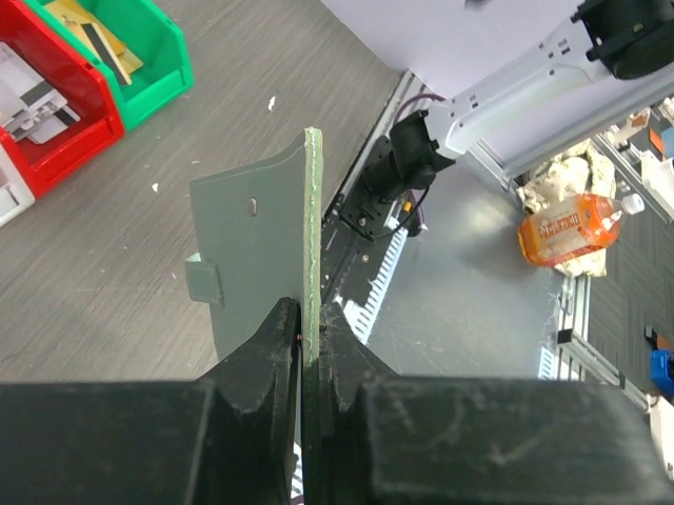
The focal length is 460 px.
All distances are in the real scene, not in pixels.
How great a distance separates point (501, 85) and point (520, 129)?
0.407m

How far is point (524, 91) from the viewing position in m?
0.520

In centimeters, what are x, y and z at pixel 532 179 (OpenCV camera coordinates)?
(40.3, -15.1, 96.3)

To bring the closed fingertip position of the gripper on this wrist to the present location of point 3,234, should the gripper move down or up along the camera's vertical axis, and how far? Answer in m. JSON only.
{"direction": "up", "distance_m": 0.036}

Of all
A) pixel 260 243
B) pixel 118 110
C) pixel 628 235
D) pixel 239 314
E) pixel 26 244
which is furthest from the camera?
pixel 628 235

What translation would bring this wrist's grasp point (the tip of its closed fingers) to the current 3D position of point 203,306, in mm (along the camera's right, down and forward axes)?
(-137, 41, 346)

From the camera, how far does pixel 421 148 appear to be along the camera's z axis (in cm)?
59.8

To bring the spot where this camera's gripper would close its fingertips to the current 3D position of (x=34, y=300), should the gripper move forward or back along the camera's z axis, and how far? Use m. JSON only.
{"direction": "forward", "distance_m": 0.253}

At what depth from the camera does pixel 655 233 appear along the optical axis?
382.2cm

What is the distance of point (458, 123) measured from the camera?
56.7cm

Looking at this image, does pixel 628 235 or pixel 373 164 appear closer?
pixel 373 164

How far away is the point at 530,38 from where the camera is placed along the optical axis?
0.778 metres

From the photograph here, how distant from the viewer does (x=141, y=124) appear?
527 mm

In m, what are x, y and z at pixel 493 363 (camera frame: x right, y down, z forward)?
(0.249, 0.178, 0.741)

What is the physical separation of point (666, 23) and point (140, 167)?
53.7 cm

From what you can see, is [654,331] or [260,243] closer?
[260,243]

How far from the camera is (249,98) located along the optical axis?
0.638 meters

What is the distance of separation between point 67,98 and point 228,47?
261 mm

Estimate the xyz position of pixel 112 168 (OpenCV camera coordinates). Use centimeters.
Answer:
(-24.8, -9.2, 48.7)

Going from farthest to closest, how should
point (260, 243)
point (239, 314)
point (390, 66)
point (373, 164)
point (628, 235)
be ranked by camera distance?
point (628, 235) > point (390, 66) > point (373, 164) > point (239, 314) > point (260, 243)

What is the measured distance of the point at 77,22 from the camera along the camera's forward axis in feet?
1.655

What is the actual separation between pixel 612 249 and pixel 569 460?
145.55 inches

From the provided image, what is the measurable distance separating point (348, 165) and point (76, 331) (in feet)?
1.463

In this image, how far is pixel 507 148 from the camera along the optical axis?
3.095 ft

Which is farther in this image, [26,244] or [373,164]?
[373,164]

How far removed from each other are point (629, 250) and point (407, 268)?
3.343 m

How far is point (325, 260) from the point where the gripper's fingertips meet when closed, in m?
0.467
